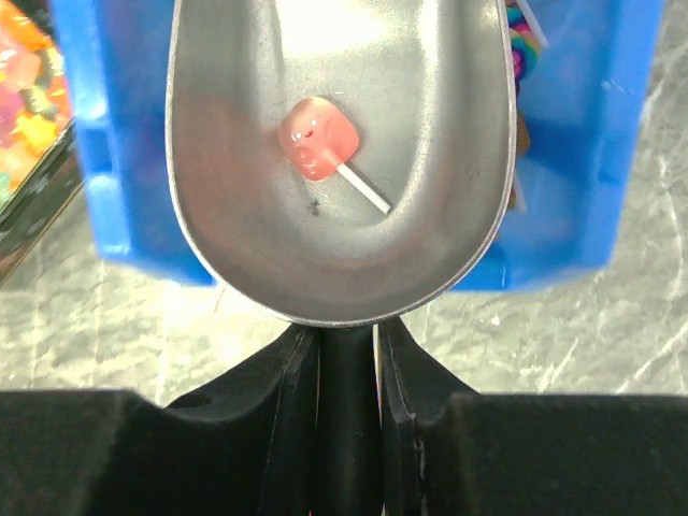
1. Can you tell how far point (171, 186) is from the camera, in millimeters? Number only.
112
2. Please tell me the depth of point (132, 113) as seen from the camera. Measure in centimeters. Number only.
13.3
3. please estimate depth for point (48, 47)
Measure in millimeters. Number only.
215
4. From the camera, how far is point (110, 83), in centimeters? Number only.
12.4
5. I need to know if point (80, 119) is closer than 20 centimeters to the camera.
yes
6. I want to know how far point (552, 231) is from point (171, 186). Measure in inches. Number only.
4.6
